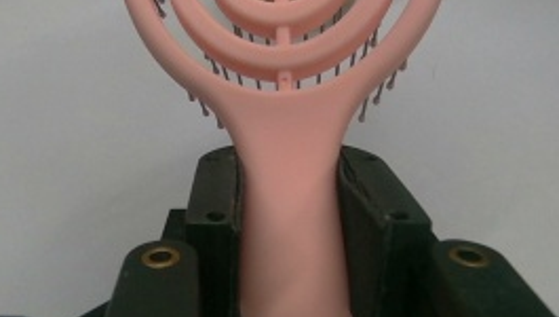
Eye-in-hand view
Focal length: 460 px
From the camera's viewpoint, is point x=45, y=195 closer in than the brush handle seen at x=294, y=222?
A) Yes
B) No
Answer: B
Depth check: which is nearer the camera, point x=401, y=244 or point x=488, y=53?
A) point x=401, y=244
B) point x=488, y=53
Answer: A
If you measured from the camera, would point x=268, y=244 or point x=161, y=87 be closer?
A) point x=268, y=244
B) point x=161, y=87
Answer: A
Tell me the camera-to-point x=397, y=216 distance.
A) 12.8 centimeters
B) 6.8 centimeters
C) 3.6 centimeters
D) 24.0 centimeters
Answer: B
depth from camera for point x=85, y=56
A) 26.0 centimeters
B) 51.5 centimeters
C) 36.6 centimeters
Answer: A
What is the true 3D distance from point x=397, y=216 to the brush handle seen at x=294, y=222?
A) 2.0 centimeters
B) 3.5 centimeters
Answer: A
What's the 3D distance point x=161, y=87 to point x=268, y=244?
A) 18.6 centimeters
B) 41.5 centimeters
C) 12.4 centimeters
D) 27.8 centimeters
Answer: A
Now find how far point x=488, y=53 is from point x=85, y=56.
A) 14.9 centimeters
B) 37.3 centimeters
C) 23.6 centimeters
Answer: C
